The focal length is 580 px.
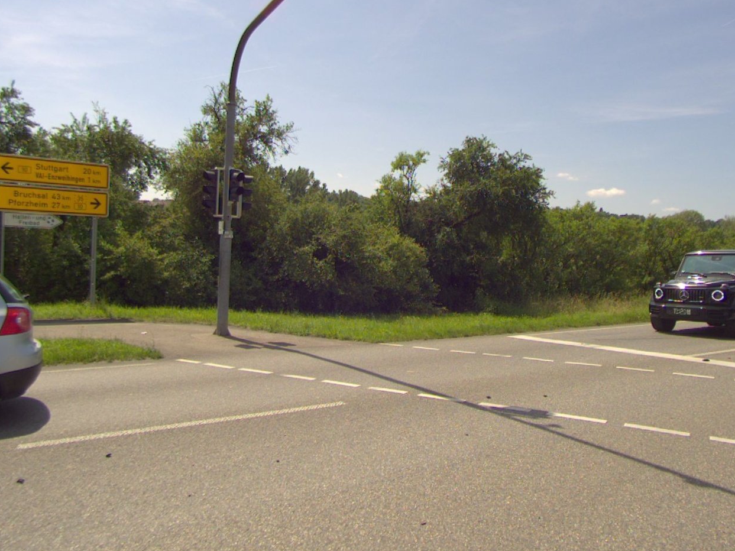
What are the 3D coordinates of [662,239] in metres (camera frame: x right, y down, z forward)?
(18.75, -2.26, 37.68)

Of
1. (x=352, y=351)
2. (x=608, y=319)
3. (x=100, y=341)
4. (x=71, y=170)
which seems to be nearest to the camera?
(x=100, y=341)

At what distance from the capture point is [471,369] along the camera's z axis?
26.1 feet

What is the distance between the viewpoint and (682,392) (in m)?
6.92

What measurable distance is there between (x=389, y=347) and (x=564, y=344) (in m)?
3.31

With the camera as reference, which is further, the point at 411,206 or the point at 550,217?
the point at 550,217

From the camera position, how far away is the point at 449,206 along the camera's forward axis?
84.5ft

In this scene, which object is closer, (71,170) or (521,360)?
(521,360)

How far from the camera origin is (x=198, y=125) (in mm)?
20858

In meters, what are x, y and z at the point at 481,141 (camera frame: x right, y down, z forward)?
(5.06, -5.73, 25.93)

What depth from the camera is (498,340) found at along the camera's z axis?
11.4 metres

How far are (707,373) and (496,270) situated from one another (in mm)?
17478

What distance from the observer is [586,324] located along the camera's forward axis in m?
14.6

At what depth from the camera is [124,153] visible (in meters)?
19.0

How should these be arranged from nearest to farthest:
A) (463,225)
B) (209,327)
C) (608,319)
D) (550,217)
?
(209,327), (608,319), (463,225), (550,217)

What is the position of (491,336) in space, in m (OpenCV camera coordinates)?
(2.52, 1.18, 11.99)

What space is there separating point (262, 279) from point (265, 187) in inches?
145

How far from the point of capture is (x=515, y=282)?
2628 centimetres

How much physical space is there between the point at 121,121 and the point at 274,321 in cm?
1118

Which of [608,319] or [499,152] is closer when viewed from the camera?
[608,319]

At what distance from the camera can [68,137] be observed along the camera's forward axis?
18.4 metres

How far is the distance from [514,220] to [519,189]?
141 centimetres

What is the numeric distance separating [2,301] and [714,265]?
53.3ft
